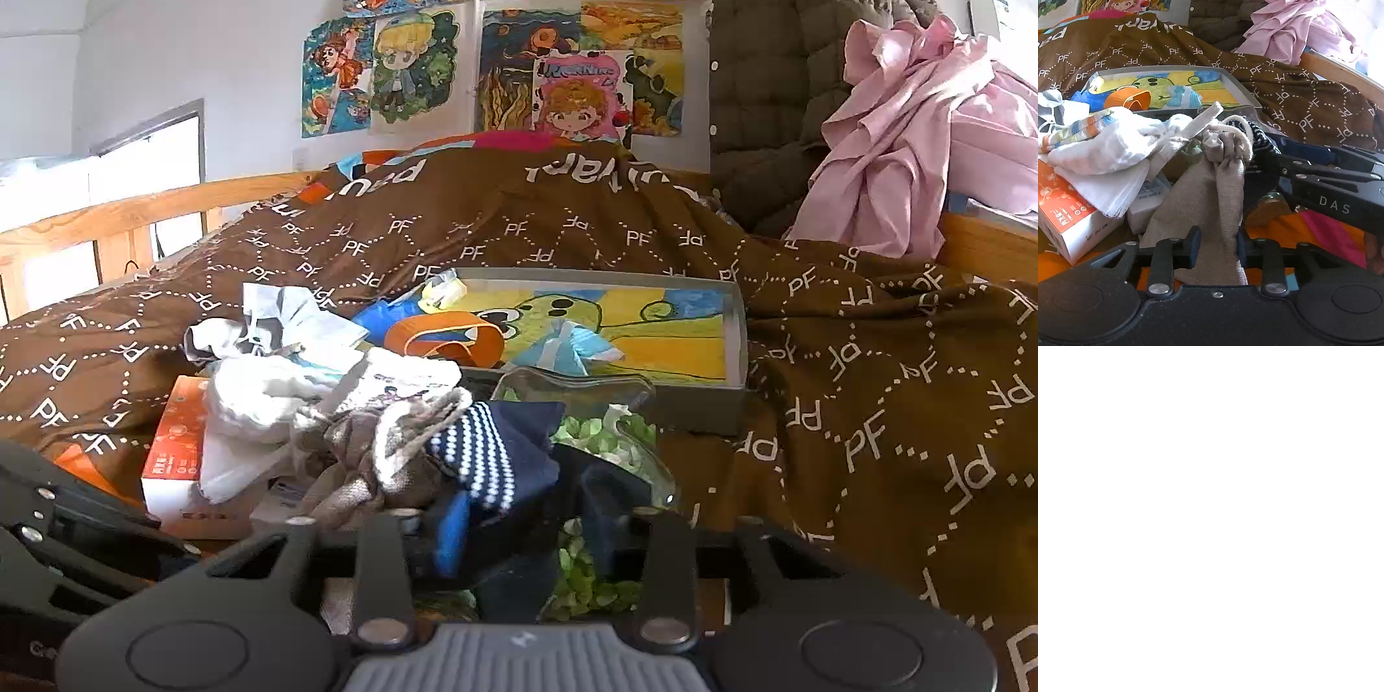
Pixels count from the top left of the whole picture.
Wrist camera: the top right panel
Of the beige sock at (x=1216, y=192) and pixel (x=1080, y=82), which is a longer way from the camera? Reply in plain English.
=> Of the pair the beige sock at (x=1216, y=192) and pixel (x=1080, y=82), the one farther out is pixel (x=1080, y=82).
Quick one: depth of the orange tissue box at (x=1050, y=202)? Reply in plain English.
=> Relative to the camera, the orange tissue box at (x=1050, y=202) sits at a depth of 0.121 m.
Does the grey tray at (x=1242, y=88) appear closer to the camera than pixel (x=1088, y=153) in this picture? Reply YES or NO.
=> NO.
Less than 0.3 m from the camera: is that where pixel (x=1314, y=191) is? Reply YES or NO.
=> YES.
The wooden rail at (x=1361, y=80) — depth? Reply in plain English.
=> Relative to the camera, the wooden rail at (x=1361, y=80) sits at a depth of 0.349 m.
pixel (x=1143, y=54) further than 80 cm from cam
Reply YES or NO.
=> NO.
